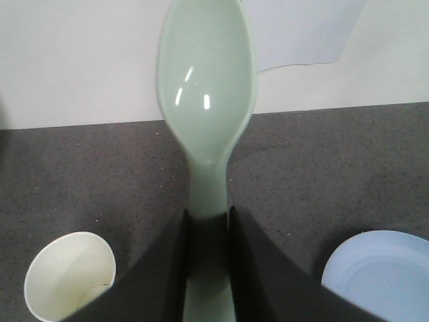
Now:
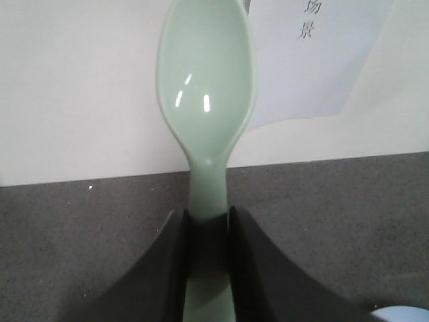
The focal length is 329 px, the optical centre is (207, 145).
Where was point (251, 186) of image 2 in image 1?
[250, 131]
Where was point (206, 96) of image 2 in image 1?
moved
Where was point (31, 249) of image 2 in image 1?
[45, 183]
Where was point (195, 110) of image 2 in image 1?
moved
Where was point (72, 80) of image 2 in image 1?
[80, 20]
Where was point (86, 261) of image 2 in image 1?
[97, 193]
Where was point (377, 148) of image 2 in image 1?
[373, 97]
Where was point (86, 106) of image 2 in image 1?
[93, 47]
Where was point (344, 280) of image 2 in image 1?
[335, 211]
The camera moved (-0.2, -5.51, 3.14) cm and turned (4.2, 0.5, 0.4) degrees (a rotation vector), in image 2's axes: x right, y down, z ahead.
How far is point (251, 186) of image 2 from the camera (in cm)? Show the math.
Same point in image 1: (250, 131)
Lens distortion: small
Corrected for the turn = (250, 131) rotated by (-4.2, -0.5, -0.4) degrees = (247, 155)
Disparity in y = 155 - 186 = -31 px
Pixels from centre = 155 - 145 = 10 px
Depth = (focal length * move down - pixels from centre * move ahead) / disparity = (329 * (-5.51) - 10 * 3.14) / (-31) = (-1812.79 - 31.4) / (-31) = -1844.19 / (-31) = 59.5 cm
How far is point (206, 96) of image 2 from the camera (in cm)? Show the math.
Same point in image 1: it moved, so can't triangulate
Estimated depth ≈ 11.9 cm
